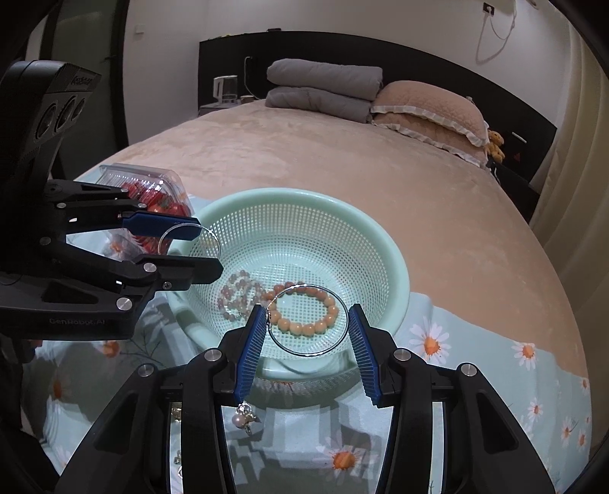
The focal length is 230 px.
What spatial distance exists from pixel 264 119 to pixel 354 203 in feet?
2.266

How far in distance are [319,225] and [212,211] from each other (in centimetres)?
12.5

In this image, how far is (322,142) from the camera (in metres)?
0.657

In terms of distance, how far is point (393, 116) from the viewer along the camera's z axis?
103.6 cm

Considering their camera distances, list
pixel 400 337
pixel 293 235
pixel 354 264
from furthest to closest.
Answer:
1. pixel 293 235
2. pixel 354 264
3. pixel 400 337

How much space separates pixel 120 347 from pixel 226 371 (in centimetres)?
19.9

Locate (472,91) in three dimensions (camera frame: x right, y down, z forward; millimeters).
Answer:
(1098, -1057, 941)

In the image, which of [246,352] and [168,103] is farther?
[168,103]

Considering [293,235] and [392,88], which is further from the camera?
[392,88]

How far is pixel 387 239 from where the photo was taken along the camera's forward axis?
0.734 ft

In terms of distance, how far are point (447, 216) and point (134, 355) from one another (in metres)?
0.564

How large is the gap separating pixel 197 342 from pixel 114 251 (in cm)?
25.7

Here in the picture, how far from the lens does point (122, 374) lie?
5.99 inches

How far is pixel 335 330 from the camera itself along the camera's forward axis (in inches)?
8.82

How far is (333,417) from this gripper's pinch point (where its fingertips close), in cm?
11.4

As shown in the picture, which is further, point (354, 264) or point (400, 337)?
point (354, 264)

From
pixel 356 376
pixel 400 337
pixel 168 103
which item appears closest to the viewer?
pixel 356 376

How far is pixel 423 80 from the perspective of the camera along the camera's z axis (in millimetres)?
1052

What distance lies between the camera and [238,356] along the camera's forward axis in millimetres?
79

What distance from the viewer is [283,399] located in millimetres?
173

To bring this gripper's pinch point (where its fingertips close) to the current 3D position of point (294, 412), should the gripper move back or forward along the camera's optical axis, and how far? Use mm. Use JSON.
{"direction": "forward", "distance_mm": 38}

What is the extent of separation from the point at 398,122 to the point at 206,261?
1.282 m

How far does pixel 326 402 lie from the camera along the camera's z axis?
0.174 meters

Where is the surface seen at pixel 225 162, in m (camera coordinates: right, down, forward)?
(-0.176, -0.204, 0.480)

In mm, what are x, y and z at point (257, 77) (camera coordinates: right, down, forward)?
(-367, -1402, 1457)

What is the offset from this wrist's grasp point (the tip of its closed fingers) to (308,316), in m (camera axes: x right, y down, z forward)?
(0.004, 0.028, 0.105)

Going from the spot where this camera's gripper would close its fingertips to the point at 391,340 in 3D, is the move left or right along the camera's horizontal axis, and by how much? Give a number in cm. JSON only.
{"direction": "right", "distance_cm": 3.6}
